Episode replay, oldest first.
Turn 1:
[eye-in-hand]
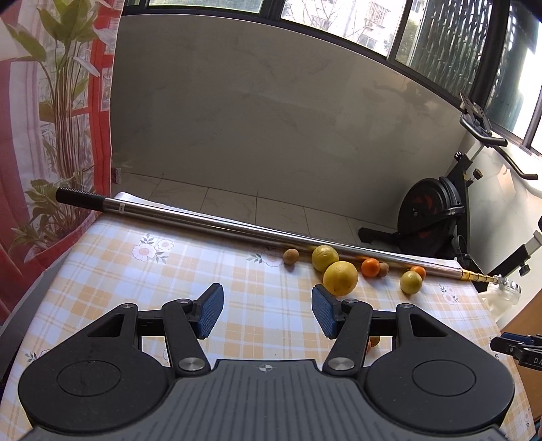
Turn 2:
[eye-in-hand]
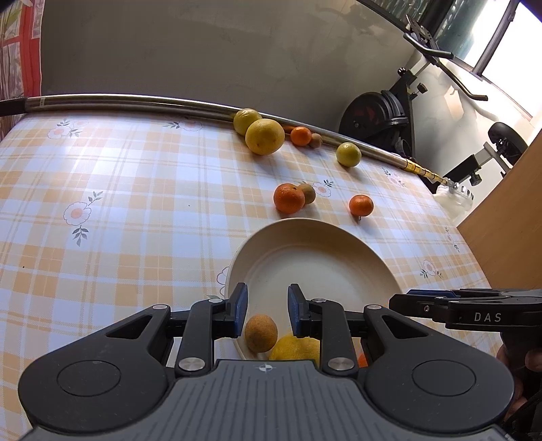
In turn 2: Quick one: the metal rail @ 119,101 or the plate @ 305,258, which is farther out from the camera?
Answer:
the metal rail
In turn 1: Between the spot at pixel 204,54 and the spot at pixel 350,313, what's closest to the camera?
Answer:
the spot at pixel 350,313
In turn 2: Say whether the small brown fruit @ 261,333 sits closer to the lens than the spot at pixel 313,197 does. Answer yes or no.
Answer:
yes
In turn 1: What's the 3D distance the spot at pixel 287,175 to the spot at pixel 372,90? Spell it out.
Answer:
seventy centimetres
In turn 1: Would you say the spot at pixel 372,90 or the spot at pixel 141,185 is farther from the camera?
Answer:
the spot at pixel 141,185
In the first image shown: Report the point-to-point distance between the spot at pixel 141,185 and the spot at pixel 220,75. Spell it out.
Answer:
seventy-seven centimetres
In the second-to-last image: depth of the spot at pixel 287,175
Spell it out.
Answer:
one hundred forty-five centimetres
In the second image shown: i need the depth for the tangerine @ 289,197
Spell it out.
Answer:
twenty-nine centimetres
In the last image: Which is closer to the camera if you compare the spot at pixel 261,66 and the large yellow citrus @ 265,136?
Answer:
the large yellow citrus @ 265,136
